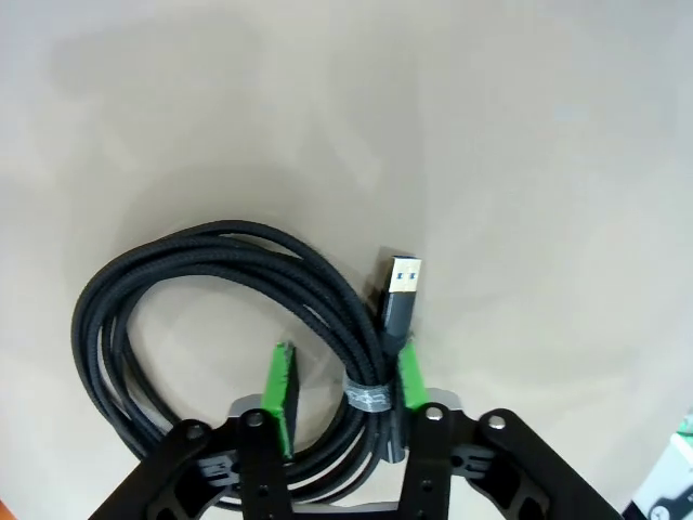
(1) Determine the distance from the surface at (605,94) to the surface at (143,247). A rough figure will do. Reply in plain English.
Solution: A string stretched from the surface at (605,94) to the surface at (143,247) would measure 0.17 m.
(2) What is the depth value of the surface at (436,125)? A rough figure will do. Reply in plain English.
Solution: From the lens, the surface at (436,125) is about 0.12 m away.
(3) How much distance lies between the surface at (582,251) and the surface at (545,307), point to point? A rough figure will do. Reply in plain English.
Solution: The surface at (545,307) lies at a distance from the surface at (582,251) of about 0.03 m.
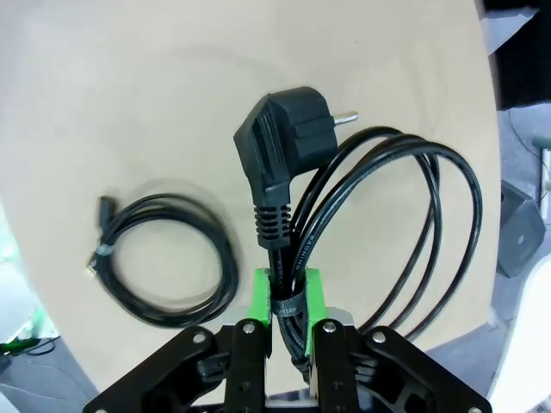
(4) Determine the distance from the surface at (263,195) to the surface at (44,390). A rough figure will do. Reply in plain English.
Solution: A string stretched from the surface at (263,195) to the surface at (44,390) would measure 2.26 m.
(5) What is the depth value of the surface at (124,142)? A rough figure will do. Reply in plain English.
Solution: From the lens, the surface at (124,142) is about 0.27 m away.
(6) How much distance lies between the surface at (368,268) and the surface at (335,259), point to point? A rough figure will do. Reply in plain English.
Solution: The surface at (335,259) lies at a distance from the surface at (368,268) of about 0.04 m.
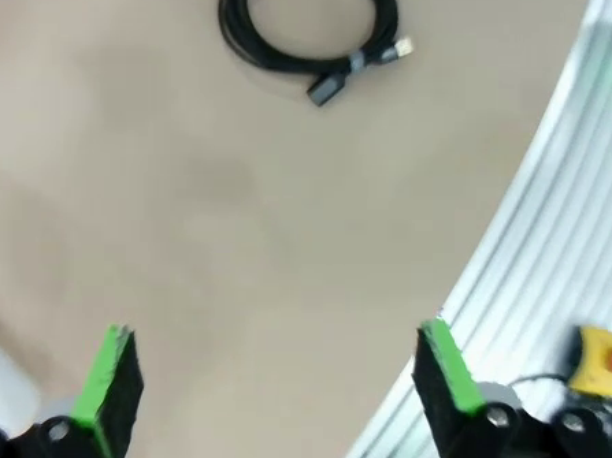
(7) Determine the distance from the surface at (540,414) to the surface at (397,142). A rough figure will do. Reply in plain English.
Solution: A string stretched from the surface at (540,414) to the surface at (397,142) would measure 0.43 m.
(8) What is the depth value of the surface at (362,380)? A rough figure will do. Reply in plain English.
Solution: From the lens, the surface at (362,380) is about 0.42 m away.
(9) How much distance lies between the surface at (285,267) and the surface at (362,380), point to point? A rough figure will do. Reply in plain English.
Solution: The surface at (362,380) lies at a distance from the surface at (285,267) of about 0.12 m.
